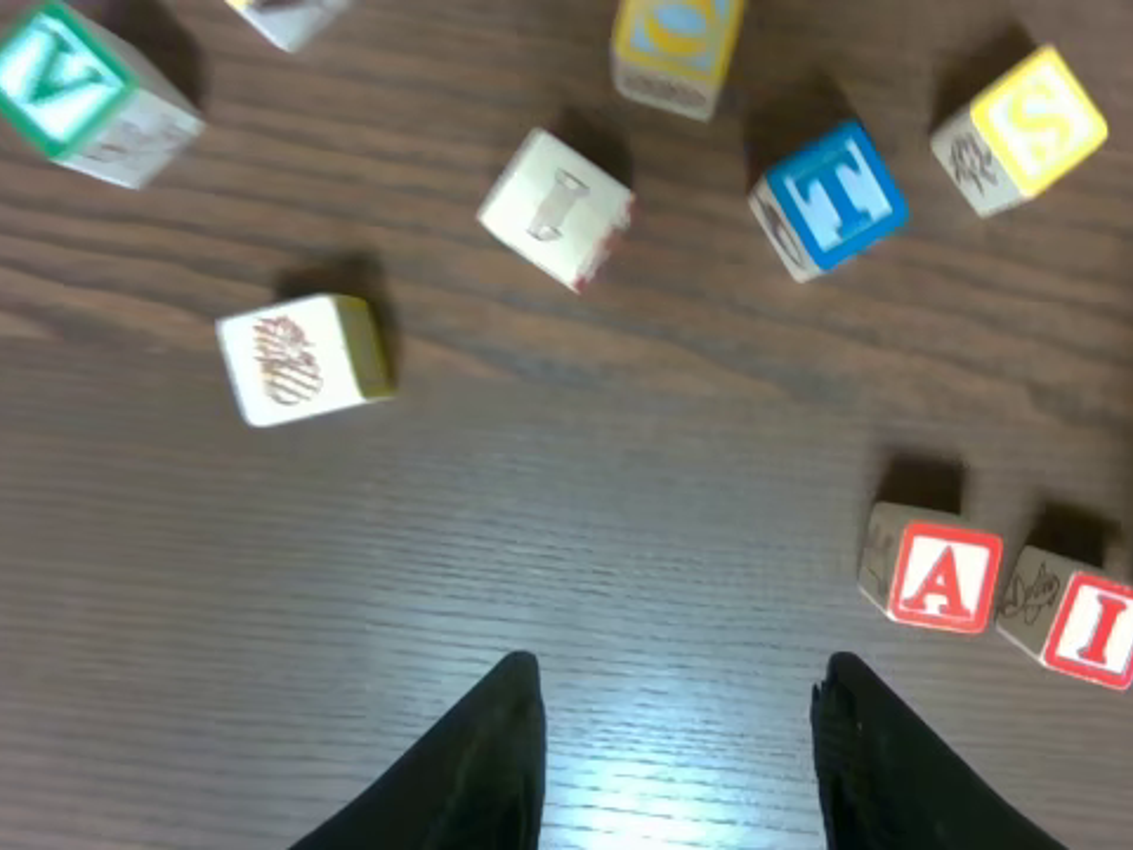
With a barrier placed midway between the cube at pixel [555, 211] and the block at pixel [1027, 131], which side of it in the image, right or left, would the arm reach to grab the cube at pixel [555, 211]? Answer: left
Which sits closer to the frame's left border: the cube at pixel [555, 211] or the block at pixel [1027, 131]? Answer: the cube
